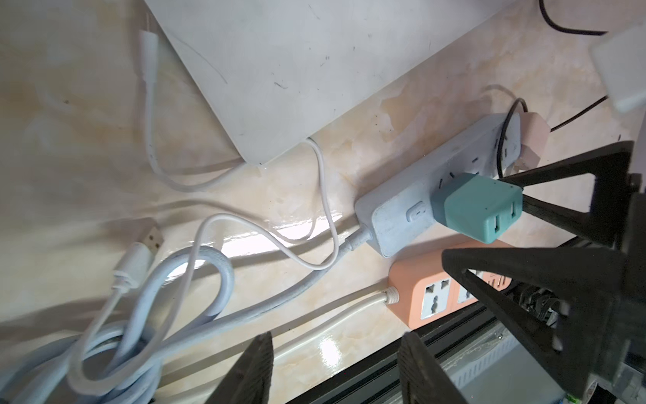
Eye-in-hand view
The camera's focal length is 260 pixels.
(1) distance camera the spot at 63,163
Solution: The camera is 4.8 inches from the spot at 63,163.
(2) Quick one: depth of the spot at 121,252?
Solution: The camera is 5.5 inches from the spot at 121,252.
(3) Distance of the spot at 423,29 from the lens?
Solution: Around 6.8 inches.
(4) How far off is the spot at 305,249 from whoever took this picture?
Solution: Close to 7.5 inches.
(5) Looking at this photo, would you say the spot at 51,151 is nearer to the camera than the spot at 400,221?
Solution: yes
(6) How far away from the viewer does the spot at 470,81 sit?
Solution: The spot at 470,81 sits about 8.8 inches away.
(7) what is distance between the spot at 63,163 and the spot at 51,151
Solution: About 0.2 inches, straight-line.
